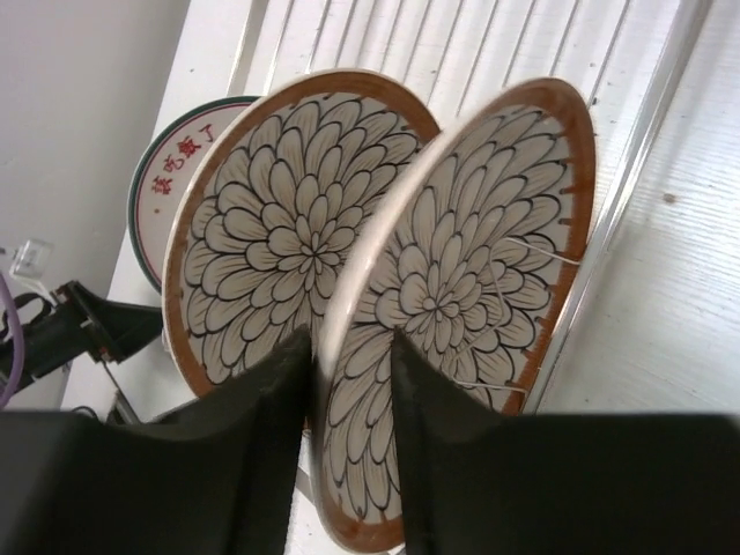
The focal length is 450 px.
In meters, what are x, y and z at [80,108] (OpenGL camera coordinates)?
(-0.453, 0.275, -0.699)

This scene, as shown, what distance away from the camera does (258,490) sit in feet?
0.25

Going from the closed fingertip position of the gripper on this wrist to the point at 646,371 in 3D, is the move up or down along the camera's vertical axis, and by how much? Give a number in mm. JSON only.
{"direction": "down", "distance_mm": 33}

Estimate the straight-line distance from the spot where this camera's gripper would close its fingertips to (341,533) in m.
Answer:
0.07

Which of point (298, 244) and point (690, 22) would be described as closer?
point (298, 244)

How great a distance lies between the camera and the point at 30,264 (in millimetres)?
478

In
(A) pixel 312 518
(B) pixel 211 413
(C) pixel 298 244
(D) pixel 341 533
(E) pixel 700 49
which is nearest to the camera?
(B) pixel 211 413

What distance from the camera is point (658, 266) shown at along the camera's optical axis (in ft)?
0.84

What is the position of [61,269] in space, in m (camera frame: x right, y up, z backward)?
(-0.535, 0.025, -0.777)

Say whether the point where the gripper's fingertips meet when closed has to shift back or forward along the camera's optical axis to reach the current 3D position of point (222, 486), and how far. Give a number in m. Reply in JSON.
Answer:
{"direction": "back", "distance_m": 0.091}

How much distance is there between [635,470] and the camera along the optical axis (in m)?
0.03

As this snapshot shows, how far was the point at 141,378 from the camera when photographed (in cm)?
66.4

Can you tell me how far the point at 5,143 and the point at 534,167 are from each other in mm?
775

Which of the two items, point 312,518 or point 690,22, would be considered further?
point 312,518

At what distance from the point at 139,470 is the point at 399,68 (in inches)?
16.08

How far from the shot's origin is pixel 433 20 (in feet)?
1.22

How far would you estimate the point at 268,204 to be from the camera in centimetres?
20.0

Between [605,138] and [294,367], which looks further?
[605,138]

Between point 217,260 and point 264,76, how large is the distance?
0.41 meters

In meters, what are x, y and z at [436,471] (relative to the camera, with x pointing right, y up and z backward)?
(0.007, -0.020, -0.048)

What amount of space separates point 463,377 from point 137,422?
0.60 m

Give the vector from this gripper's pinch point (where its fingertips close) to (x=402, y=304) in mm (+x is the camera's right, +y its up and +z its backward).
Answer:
(19, 9, -29)

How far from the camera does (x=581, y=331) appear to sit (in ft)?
0.92

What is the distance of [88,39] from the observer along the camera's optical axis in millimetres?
671

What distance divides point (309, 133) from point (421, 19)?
0.830 ft

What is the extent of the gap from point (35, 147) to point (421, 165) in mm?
778

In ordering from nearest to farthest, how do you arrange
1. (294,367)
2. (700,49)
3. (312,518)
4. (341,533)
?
(294,367) → (341,533) → (700,49) → (312,518)
